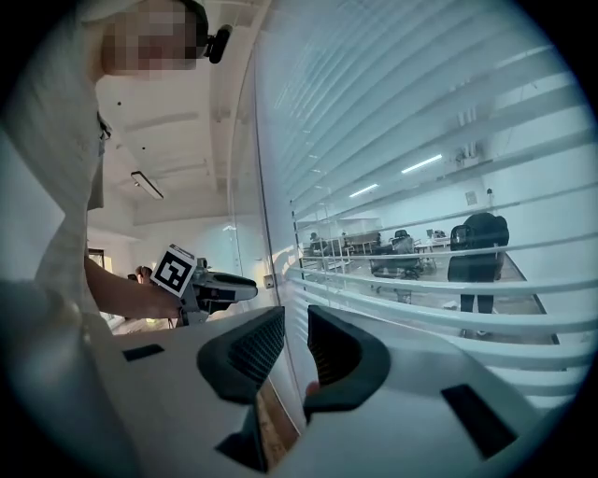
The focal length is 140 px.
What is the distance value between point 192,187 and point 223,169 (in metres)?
1.267

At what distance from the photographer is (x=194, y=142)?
81.59 inches

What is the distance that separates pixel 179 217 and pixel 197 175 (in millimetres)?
1425

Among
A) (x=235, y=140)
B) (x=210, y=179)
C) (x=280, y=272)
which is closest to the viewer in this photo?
(x=280, y=272)

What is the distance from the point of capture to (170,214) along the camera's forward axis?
3.360m

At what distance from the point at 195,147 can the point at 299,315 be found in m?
3.459

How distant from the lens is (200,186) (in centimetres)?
360.1

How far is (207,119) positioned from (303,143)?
2.747 metres

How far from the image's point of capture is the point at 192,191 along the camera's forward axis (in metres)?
3.697

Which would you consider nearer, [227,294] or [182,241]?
[227,294]

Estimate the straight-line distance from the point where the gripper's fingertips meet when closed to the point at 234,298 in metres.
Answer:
0.183

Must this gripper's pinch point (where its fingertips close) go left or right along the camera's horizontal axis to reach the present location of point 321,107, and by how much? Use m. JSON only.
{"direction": "right", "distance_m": 0.044}

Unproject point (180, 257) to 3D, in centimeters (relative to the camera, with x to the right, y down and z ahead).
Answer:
(-19.3, 3.3, 19.4)

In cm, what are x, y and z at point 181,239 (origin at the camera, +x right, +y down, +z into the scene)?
(-340.0, 6.1, 348.4)

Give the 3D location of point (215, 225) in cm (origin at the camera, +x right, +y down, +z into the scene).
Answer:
(-251.2, -36.7, 398.0)

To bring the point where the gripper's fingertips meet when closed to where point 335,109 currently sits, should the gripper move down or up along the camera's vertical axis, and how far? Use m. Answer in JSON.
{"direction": "up", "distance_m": 0.222}

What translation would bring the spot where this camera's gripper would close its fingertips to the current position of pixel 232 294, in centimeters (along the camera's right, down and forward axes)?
(-11.3, 5.3, 13.1)

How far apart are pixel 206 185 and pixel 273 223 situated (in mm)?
4511

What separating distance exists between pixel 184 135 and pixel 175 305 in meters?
3.149

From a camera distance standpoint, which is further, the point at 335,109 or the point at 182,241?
the point at 182,241

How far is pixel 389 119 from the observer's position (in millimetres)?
97

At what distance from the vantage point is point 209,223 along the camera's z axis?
390.6cm

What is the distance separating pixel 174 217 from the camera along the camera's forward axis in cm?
341.1

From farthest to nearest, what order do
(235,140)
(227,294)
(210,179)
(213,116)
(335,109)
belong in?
(210,179)
(213,116)
(235,140)
(227,294)
(335,109)

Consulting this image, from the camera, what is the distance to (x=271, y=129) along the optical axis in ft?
1.031

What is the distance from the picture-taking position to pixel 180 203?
3.514 m

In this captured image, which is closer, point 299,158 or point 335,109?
point 335,109
